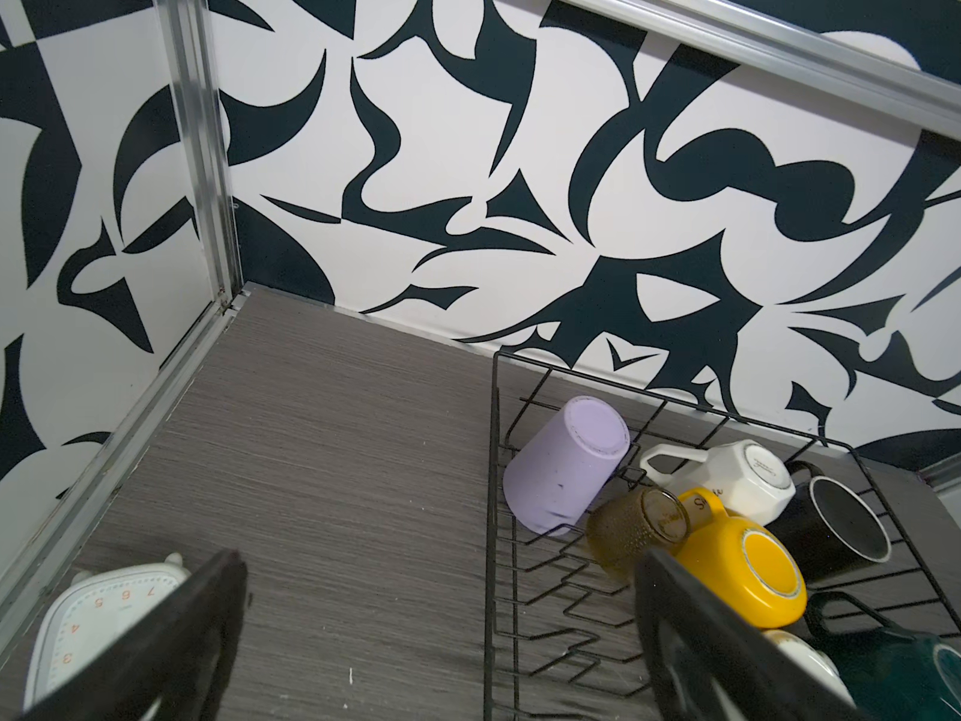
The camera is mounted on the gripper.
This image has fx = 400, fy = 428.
To wedge a folded napkin into the gap between the lilac tumbler and the teal mug located at (907, 677), which side of the teal mug located at (907, 677) should it go against, from the camera's view: left or right?
left
In this photo, which edge of the teal mug located at (907, 677) faces toward the lilac tumbler: right or left?
left
In a left-right mirrored copy of this photo, which side shows the black mug located at (827, 527), right or left?
left
